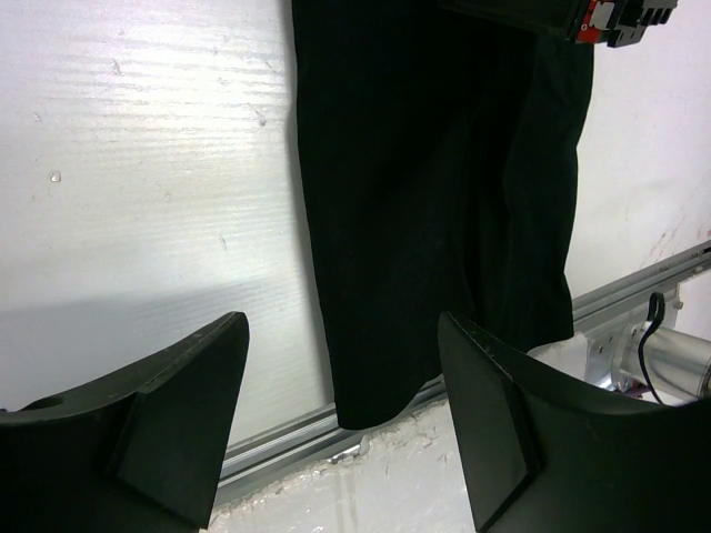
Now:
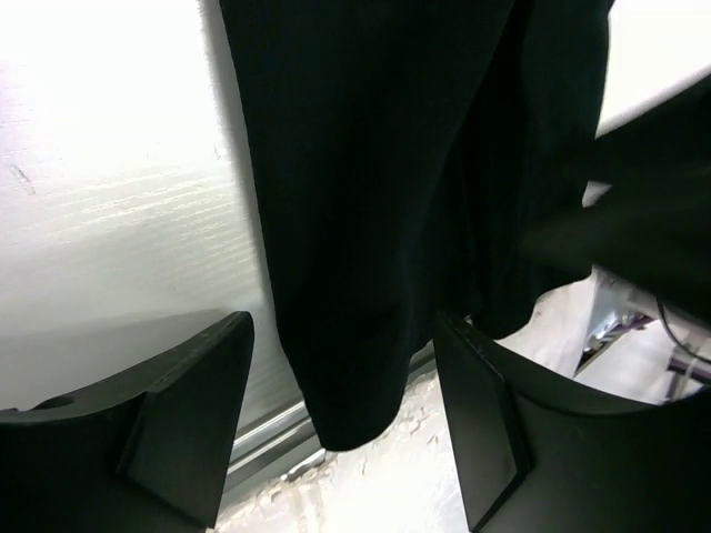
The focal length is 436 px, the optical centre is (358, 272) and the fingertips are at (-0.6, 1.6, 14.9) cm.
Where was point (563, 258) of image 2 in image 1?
[548, 319]
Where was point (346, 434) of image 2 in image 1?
[363, 416]
